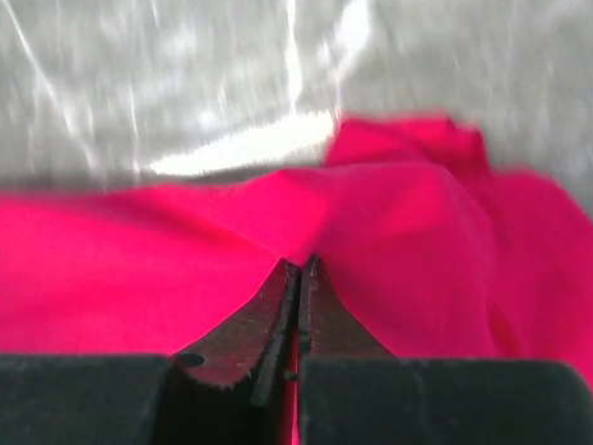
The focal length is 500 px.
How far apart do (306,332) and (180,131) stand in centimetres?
16.2

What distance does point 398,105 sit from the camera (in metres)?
0.200

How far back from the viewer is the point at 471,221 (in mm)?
185

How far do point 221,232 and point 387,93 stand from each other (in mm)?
90

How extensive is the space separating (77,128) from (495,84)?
7.55 inches

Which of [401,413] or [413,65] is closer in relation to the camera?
[401,413]

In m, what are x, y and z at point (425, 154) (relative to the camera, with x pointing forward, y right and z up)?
(0.198, 0.052, 0.027)

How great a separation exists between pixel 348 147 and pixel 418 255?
0.190 feet

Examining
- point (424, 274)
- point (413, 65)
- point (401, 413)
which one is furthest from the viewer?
point (413, 65)

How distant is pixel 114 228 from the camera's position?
228 mm

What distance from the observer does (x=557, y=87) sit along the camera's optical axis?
0.599 ft

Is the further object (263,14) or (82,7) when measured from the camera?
(82,7)

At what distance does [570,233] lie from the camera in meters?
0.188

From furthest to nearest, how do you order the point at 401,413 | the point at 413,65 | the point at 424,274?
1. the point at 413,65
2. the point at 424,274
3. the point at 401,413

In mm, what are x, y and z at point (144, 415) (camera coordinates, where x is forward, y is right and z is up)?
(32, -10, -12)

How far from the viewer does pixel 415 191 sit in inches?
6.91

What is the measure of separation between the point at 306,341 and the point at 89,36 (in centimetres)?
20.7

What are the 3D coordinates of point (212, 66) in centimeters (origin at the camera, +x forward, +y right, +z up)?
(22.0, -3.7, 6.8)

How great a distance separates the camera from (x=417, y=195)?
0.175 metres

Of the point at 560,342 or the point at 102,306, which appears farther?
the point at 102,306

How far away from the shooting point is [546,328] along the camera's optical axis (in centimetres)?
19.0

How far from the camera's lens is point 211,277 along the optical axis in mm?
219

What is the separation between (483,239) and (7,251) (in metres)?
0.218
